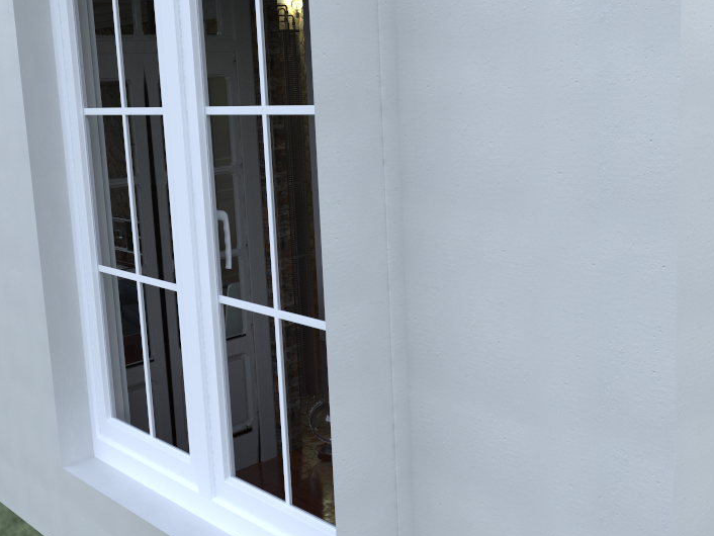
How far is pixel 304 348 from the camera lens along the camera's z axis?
4.95 meters

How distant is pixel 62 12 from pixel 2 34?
816 millimetres

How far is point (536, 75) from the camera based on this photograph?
1.81 metres

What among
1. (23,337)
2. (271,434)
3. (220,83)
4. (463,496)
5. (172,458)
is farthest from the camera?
(271,434)

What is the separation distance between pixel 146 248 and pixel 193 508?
1.69 m

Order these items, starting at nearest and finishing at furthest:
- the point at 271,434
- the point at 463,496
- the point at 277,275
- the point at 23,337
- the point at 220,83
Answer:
the point at 463,496
the point at 277,275
the point at 23,337
the point at 220,83
the point at 271,434

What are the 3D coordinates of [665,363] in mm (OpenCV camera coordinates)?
(588, 181, 1717)

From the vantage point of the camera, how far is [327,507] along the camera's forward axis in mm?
4349

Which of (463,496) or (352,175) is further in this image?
(463,496)

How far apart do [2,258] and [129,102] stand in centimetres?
91

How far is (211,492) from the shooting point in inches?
109

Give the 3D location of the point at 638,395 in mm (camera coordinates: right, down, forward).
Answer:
(553, 251, 1774)

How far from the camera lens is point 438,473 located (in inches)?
87.6

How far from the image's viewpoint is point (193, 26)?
2.46 meters

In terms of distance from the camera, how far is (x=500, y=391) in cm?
203

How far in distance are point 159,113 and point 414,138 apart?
38.1 inches

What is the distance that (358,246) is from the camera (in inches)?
81.4

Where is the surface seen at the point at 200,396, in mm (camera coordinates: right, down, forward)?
(-472, 389, 2723)

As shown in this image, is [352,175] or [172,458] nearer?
[352,175]

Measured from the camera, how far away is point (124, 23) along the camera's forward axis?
10711mm

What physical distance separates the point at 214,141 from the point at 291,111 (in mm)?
2283

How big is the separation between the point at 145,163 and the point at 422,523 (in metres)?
2.48
